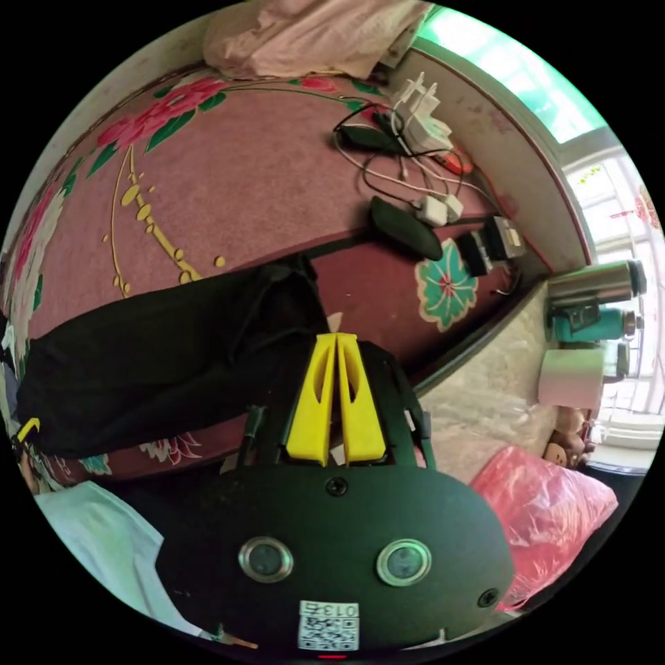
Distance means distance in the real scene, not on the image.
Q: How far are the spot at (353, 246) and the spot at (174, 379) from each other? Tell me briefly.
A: Approximately 39.5 cm.
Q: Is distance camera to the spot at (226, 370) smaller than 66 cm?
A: Yes
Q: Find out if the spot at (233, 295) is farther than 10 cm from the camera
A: Yes
